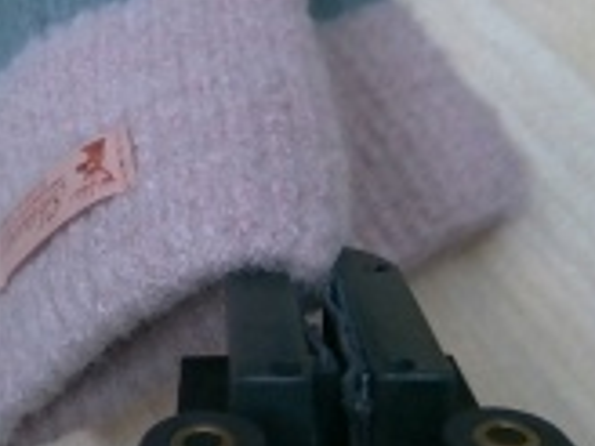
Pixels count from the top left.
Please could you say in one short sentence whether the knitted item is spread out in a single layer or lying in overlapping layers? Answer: The knitted item is lying in overlapping layers.
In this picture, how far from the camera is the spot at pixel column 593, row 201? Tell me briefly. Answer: 163 millimetres or so.
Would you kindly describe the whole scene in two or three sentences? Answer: A black gripper reaches in from the bottom of the photo towards a fuzzy, pale lilac knitted item with some teal at the top. A pinkish-orange label with darker markings is attached to the knit on the left. The item rests on a cream-coloured surface that looks like soft fabric.
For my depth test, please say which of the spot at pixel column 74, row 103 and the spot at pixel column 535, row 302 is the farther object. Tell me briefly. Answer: The spot at pixel column 535, row 302 is the more distant one.
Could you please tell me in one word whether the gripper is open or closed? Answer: Closed
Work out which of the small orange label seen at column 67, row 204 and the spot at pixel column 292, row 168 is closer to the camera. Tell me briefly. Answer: Pretty sure it's the spot at pixel column 292, row 168.
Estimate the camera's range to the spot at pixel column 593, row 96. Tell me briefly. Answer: About 168 millimetres from the camera.
